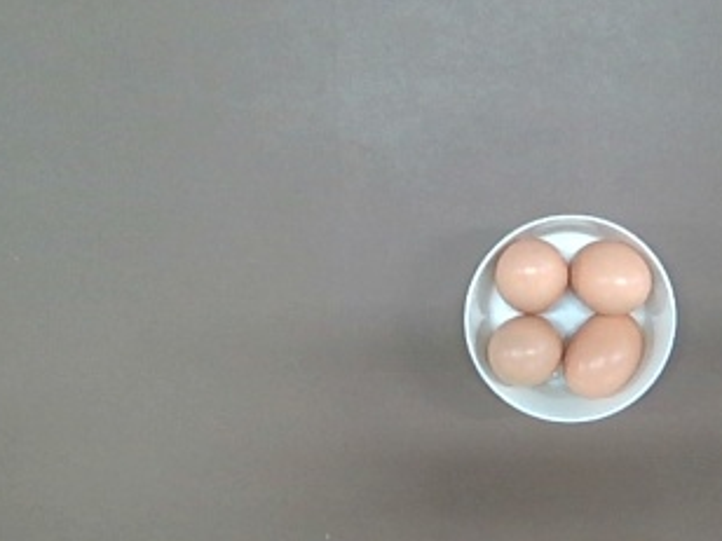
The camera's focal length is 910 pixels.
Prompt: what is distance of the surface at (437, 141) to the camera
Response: Looks like 54.9 centimeters.

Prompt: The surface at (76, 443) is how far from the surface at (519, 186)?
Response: Roughly 32.8 centimeters.

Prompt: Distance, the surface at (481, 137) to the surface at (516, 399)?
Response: It's about 15.8 centimeters.

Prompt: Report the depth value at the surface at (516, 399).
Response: Close to 51.6 centimeters.

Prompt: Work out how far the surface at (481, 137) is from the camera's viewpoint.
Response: Estimated at 54.4 centimeters.

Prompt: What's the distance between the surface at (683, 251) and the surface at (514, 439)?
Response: They're about 15.7 centimeters apart.

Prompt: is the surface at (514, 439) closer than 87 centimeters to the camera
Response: Yes.

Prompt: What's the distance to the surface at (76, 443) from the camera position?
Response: 61.1 centimeters.

